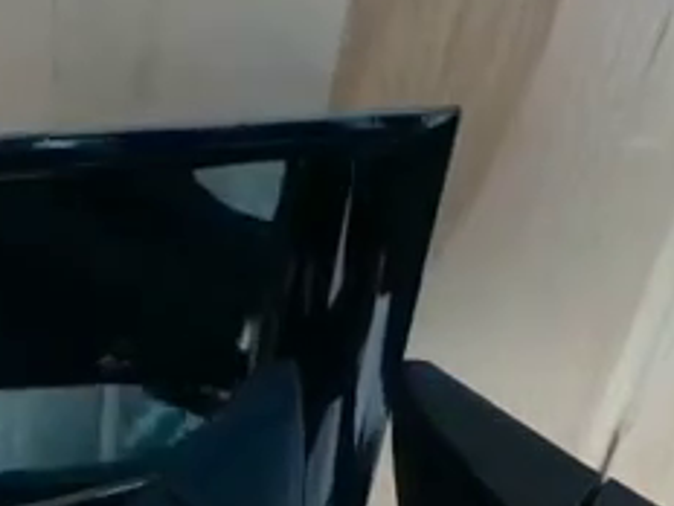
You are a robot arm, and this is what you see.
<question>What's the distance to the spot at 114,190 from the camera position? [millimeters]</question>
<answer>Close to 103 mm.</answer>
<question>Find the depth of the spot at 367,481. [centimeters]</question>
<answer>Roughly 12.3 cm.</answer>
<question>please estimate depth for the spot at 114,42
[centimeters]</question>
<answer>The camera is 9.9 cm from the spot at 114,42.</answer>
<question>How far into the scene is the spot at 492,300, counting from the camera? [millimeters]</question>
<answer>Approximately 116 mm.</answer>
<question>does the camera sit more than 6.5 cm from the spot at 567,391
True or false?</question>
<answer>true</answer>
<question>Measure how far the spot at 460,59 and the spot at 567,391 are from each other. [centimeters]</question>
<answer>approx 4.6 cm</answer>
